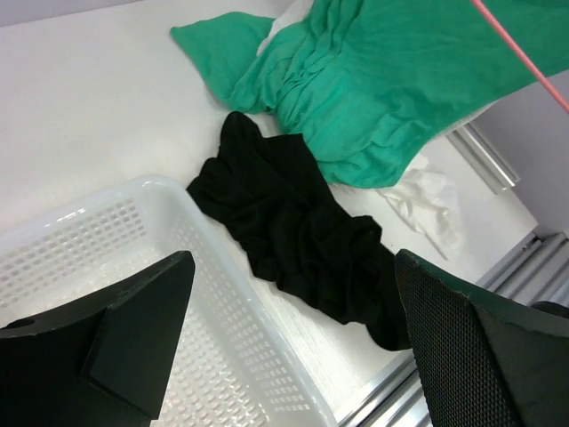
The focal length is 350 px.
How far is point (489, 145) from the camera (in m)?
0.644
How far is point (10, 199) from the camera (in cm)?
42.1
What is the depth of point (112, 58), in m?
0.533
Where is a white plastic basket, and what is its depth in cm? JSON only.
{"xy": [237, 375], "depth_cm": 41.7}
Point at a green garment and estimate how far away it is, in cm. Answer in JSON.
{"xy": [368, 77], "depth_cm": 54.6}
